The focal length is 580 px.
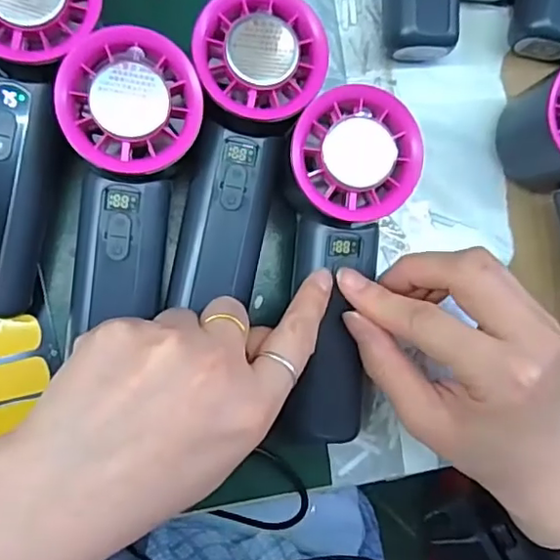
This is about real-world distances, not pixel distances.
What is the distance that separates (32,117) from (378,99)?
146 millimetres

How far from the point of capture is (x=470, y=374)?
0.736 ft

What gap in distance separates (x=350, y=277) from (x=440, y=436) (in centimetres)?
7.7

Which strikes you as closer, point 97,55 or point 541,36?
point 97,55

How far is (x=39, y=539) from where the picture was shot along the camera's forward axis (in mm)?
175

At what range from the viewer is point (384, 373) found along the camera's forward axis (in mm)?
246

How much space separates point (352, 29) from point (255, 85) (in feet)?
0.306

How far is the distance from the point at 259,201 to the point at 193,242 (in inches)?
1.35

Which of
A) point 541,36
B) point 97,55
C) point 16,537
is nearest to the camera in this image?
point 16,537

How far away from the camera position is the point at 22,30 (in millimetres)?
229

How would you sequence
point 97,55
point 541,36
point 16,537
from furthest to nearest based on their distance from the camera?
point 541,36 → point 97,55 → point 16,537

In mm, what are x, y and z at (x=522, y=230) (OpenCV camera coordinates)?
(133, -27, 320)

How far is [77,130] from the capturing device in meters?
0.232

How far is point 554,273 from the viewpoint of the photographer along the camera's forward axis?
0.315 meters

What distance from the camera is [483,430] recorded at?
0.230 metres

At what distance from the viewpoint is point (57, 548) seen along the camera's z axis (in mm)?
180

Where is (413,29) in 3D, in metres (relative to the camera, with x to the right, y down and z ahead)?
(0.065, -0.123, 0.286)

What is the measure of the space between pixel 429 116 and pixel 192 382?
0.666 ft

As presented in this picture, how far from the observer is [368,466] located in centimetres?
29.6

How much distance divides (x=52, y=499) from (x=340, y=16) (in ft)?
0.864

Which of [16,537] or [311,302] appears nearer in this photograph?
[16,537]

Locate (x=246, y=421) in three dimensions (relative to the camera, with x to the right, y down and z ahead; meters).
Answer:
(-0.012, 0.048, 0.195)

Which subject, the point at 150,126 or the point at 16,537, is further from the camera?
the point at 150,126
